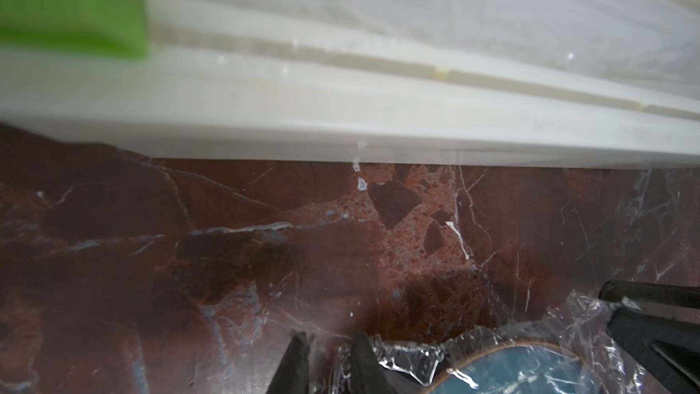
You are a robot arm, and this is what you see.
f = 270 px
hand lateral shift for the plastic wrap near (545, 375) (inches; use signs: + is left): -4
fingers-to-plastic wrap near (545, 375) vertical offset, gripper frame (inches; count up as positive): -2
